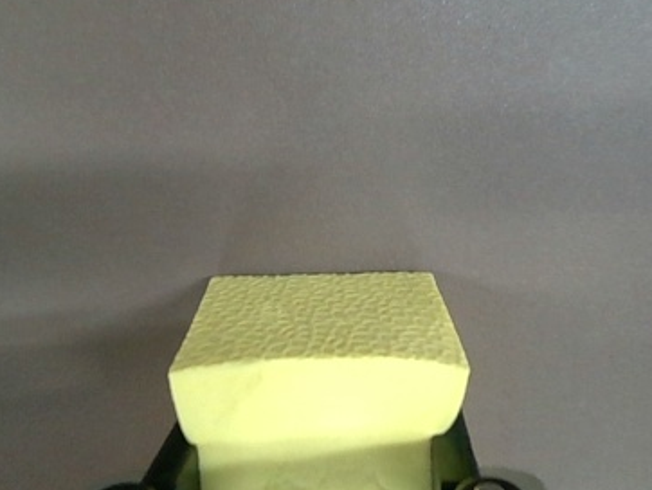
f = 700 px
(1) Compute the depth of the spot at (125, 413) in camera coordinates.
A. 376 millimetres B. 204 millimetres C. 695 millimetres D. 1282 millimetres
Solution: B
(2) Compute the depth of the spot at (143, 195) in camera coordinates.
A. 189 millimetres B. 129 millimetres
Solution: A
(3) Compute the depth of the spot at (427, 24) in camera coordinates.
A. 180 millimetres B. 318 millimetres C. 562 millimetres D. 102 millimetres
Solution: A
(4) Compute the depth of the spot at (233, 251) in camera coordinates.
A. 814 millimetres B. 1672 millimetres C. 193 millimetres D. 397 millimetres
Solution: C
